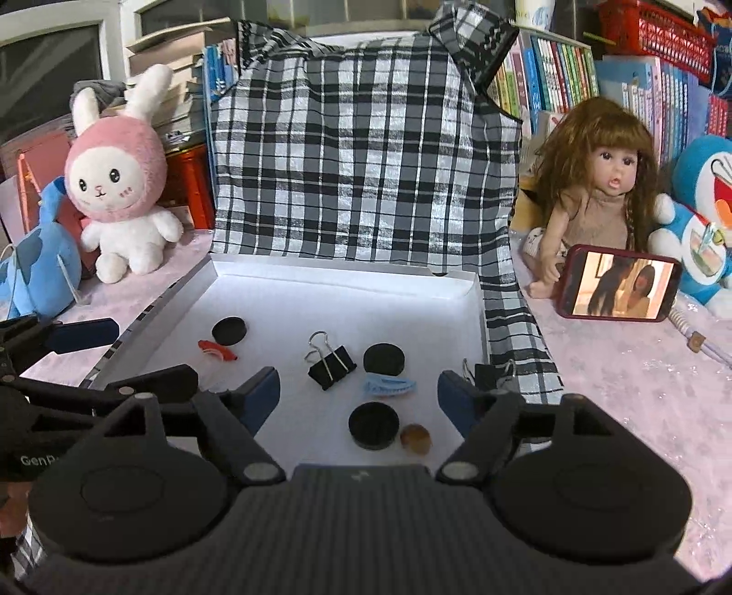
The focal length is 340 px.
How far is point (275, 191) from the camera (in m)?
0.424
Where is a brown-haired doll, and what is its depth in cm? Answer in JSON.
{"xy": [595, 174], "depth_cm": 29.5}
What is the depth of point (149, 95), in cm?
33.5
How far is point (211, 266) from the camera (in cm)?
38.2
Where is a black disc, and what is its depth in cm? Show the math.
Pixel: (382, 358)
Edge pixels: (364, 356), (404, 361)
Span in the image = sqrt((404 - 364)^2 + (361 - 356)^2) = 40 px
Actual span: about 3.3 cm
Depth = focal length * actual span / span in the image = 340 * 3.3 / 40 = 28.1 cm
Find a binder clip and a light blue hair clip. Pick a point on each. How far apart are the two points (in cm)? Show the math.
Binder clip: pixel (334, 364), depth: about 26.4 cm
Light blue hair clip: pixel (379, 385), depth: about 24.5 cm
Offset in the image plane: about 3.7 cm
Depth offset = 26.4 - 24.5 = 1.9 cm
Distance = sqrt(offset in the image plane^2 + depth offset^2) = sqrt(3.7^2 + 1.9^2) = 4.2 cm
